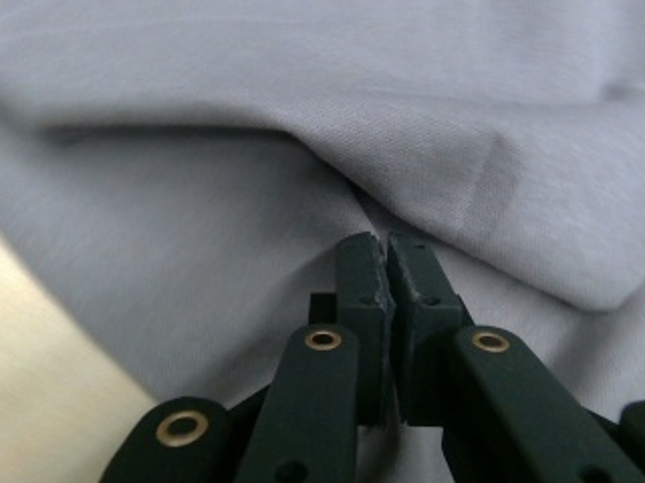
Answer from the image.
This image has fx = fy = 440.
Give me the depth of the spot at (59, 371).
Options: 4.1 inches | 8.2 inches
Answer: 4.1 inches
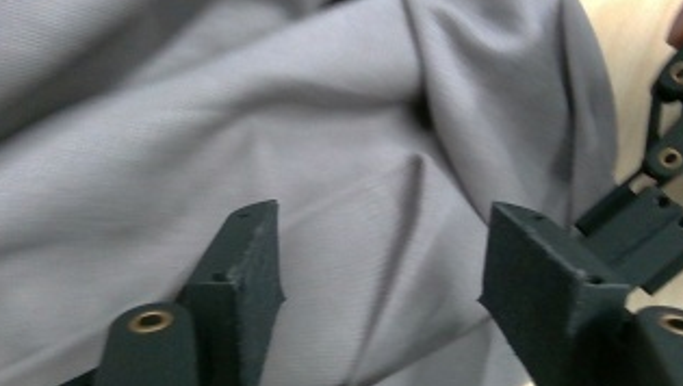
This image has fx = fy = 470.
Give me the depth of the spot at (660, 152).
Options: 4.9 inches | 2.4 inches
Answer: 4.9 inches
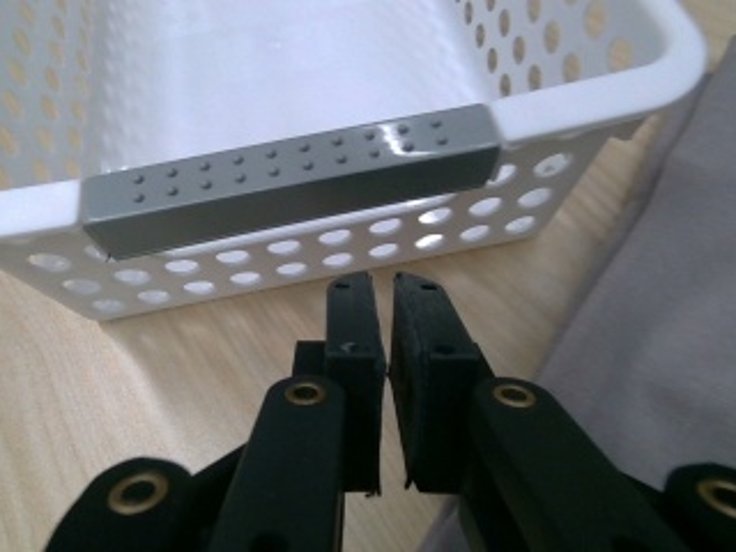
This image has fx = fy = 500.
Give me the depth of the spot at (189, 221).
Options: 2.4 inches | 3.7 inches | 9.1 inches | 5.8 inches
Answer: 3.7 inches
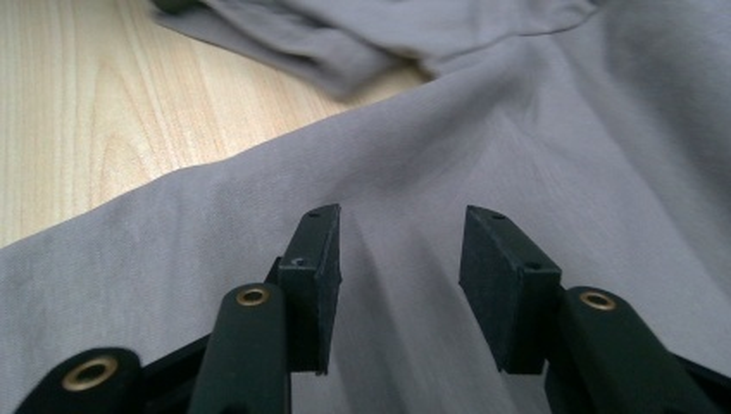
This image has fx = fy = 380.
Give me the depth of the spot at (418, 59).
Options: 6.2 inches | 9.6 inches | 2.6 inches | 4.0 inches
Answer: 6.2 inches
